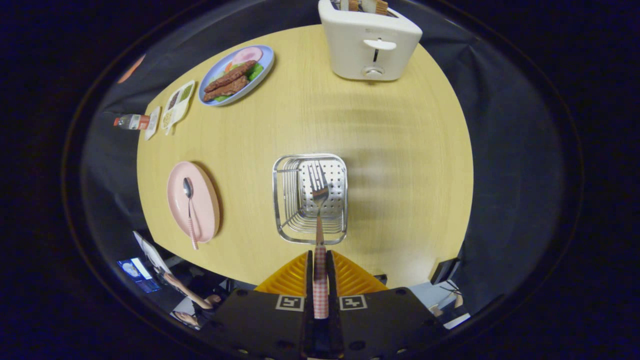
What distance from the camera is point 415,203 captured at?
243 millimetres

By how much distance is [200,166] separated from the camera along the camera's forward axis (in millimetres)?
288

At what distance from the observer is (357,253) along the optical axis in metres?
0.268

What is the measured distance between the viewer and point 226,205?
0.291 metres

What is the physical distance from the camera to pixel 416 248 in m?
0.252

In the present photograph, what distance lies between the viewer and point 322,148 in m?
0.252

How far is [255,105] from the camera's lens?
0.836ft

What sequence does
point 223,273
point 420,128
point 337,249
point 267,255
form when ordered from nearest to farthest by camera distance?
point 420,128 < point 337,249 < point 267,255 < point 223,273

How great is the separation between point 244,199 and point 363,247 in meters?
0.245

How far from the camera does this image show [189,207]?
0.295 meters

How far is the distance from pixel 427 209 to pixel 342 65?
12.08 inches

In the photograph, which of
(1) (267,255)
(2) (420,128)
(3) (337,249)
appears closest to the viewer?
(2) (420,128)

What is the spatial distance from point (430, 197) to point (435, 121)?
0.159m

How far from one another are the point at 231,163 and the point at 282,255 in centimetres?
23.6

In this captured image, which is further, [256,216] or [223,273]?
[223,273]

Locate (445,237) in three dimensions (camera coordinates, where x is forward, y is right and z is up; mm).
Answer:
(240, 247, -127)

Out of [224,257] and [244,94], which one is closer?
[244,94]

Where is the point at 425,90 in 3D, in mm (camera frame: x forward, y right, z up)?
(207, 193, 204)

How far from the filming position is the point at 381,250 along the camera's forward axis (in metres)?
0.261

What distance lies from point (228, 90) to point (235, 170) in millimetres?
188

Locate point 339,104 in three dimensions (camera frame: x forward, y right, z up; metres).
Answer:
(0.238, 0.025, 0.150)

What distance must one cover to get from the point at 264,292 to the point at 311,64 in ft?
1.229

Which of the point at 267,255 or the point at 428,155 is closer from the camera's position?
the point at 428,155
